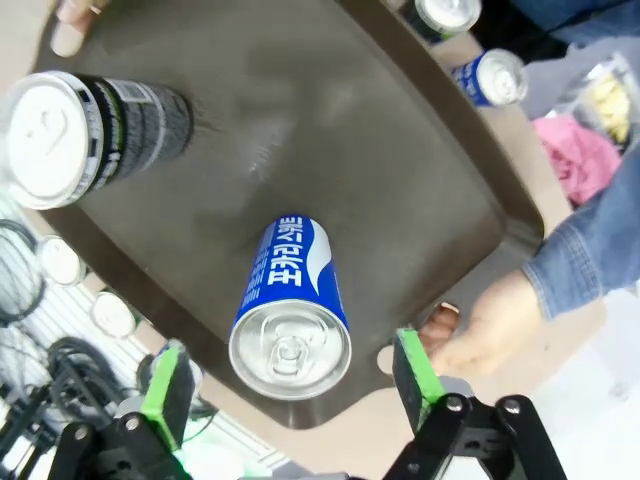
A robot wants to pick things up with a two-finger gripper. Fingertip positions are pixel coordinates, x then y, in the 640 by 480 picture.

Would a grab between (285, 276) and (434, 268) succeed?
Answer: No

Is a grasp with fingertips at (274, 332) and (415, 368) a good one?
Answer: No

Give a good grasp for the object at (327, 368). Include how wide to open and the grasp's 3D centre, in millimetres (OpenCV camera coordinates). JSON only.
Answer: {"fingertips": [[213, 321], [365, 320]], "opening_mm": 75, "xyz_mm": [-15, 36, 175]}

